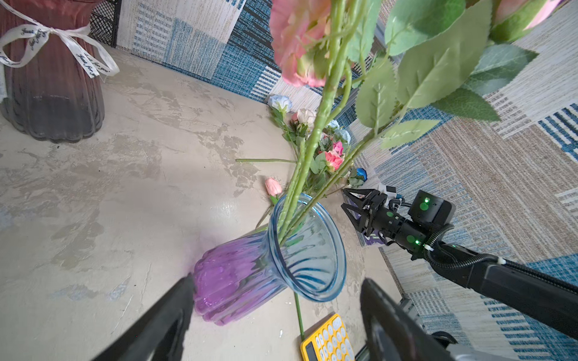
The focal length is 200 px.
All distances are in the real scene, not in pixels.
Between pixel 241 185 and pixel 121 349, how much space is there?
0.42 m

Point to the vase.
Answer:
(268, 265)

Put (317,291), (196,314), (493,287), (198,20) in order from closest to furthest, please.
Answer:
(317,291) → (196,314) → (493,287) → (198,20)

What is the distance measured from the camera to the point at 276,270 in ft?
0.58

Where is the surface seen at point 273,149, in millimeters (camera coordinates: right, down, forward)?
(-13, -71, 621)

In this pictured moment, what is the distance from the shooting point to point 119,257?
27.7 cm

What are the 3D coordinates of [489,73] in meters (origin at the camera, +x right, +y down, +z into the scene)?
(0.170, -0.075, 0.162)

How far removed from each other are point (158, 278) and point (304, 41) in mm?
333

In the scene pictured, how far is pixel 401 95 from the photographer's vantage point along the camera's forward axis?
147 mm

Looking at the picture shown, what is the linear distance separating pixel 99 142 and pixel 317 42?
0.38 metres

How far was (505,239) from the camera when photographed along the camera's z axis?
0.54 meters

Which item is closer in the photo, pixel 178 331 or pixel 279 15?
pixel 178 331

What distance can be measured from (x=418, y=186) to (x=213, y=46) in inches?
30.05

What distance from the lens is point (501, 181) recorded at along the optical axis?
1.801ft

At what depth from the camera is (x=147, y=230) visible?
0.31m

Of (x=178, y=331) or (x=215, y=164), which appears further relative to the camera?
(x=215, y=164)

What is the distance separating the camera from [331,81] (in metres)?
0.13

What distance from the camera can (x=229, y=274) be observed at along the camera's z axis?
0.25m
